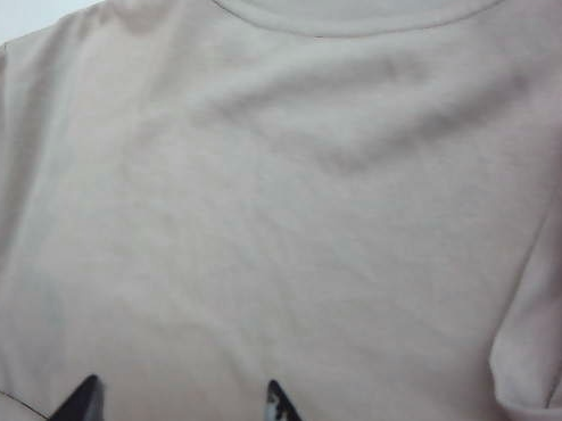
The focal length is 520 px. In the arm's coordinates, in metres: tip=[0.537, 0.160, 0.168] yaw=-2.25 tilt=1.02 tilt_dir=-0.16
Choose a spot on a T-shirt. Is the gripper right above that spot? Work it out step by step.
T-shirt: at (258, 179)
Going straight down, the gripper lands at: (418, 371)
Error right in the image ≈ -0.065 m
Error up in the image ≈ 0.081 m
Image right, in the arm's axes = (cos(yaw), sin(yaw)) = (cos(-2.25), sin(-2.25)) = (-0.628, -0.778)
Image up, in the arm's axes = (-sin(yaw), cos(yaw)) = (0.778, -0.628)
Move = error right × image right + error up × image up = -0.065 × (-0.628, -0.778) + 0.081 × (0.778, -0.628) = (0.104, 0.000) m
Goal = tip + move = (0.537, 0.160) + (0.104, 0.000) = (0.641, 0.160) m
Length of the move = √(0.104² + 0.000²) = 0.104 m
Lined up (within 0.02 m)? 0.104 ≥ 0.02, so no
